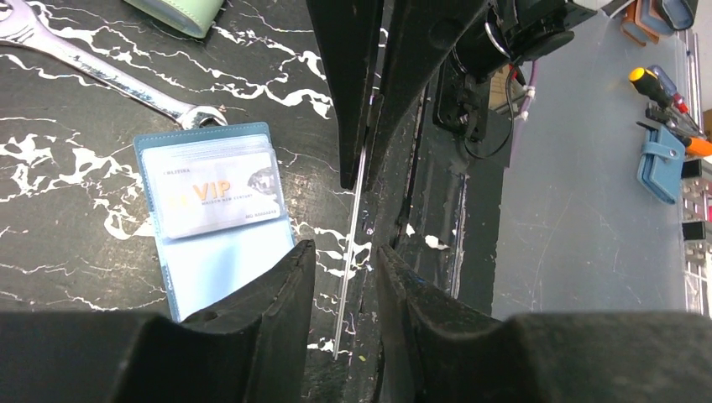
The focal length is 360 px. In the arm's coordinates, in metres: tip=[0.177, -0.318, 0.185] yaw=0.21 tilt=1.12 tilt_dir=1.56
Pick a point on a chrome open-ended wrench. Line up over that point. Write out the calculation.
Chrome open-ended wrench: at (23, 31)
Spot straight below the gripper: (260, 263)
Offset right in the picture ≈ -0.178 m
Offset up in the picture ≈ 0.161 m
Picture right, in the arm's axes = (cos(yaw), sin(yaw)) = (cos(0.21), sin(0.21)) = (0.978, 0.208)
Picture up, in the arm's axes = (-sin(yaw), cos(yaw)) = (-0.208, 0.978)
Move = offset right × picture right + offset up × picture up = -0.178 × (0.978, 0.208) + 0.161 × (-0.208, 0.978) = (-0.208, 0.120) m
Goal = tip + move = (0.177, -0.318) + (-0.208, 0.120) = (-0.031, -0.198) m
Distance to move = √((-0.208)² + 0.120²) = 0.240 m
Already lined up (within 0.02 m)? 0.240 ≥ 0.02, so no
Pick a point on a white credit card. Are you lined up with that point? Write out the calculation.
White credit card: at (216, 195)
Spot straight below the gripper: (260, 263)
Offset right in the picture ≈ -0.041 m
Offset up in the picture ≈ 0.050 m
Picture right, in the arm's axes = (cos(yaw), sin(yaw)) = (cos(0.21), sin(0.21)) = (0.978, 0.208)
Picture up, in the arm's axes = (-sin(yaw), cos(yaw)) = (-0.208, 0.978)
Move = offset right × picture right + offset up × picture up = -0.041 × (0.978, 0.208) + 0.050 × (-0.208, 0.978) = (-0.050, 0.040) m
Goal = tip + move = (0.177, -0.318) + (-0.050, 0.040) = (0.127, -0.278) m
Distance to move = √((-0.050)² + 0.040²) = 0.064 m
Lined up (within 0.02 m)? 0.064 ≥ 0.02, so no
